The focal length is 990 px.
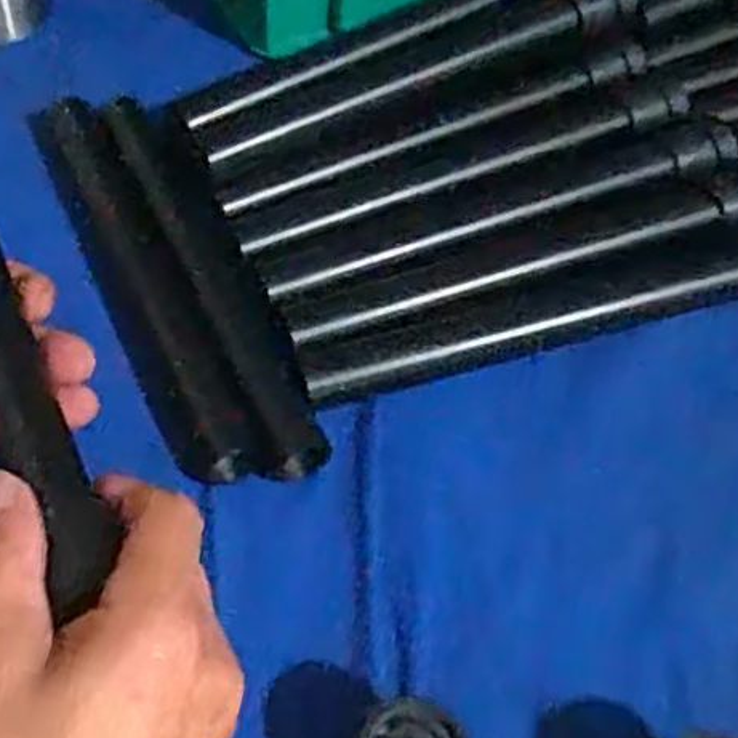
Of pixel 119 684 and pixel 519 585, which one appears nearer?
pixel 119 684

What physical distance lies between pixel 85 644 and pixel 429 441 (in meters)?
0.173

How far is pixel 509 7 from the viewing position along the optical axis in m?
0.501

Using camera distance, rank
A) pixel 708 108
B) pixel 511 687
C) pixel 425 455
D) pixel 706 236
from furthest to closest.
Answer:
pixel 708 108
pixel 706 236
pixel 425 455
pixel 511 687

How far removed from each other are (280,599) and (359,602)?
1.12 inches

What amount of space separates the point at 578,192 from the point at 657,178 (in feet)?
0.135

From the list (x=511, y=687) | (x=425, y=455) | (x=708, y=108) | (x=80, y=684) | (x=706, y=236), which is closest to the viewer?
(x=80, y=684)

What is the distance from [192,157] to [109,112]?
0.062 m

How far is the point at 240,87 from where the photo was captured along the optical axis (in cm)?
46.6

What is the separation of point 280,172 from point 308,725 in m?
0.238

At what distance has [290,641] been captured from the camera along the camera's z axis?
1.194ft

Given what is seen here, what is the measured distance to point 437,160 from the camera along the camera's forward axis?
0.481m

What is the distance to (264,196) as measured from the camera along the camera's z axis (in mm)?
454

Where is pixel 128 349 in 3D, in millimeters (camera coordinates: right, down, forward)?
(-103, -8, 415)

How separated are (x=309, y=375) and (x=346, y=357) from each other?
17mm

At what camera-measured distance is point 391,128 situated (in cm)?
47.7

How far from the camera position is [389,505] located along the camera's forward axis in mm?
390

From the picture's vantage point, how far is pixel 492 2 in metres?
0.506

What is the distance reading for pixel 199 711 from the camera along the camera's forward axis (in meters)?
0.278

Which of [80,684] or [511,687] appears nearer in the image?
[80,684]

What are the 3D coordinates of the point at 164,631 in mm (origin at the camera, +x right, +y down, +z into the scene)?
(-56, 71, 275)

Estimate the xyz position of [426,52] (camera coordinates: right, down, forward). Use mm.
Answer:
(29, -159, 484)

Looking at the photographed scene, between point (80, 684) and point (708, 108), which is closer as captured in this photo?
point (80, 684)
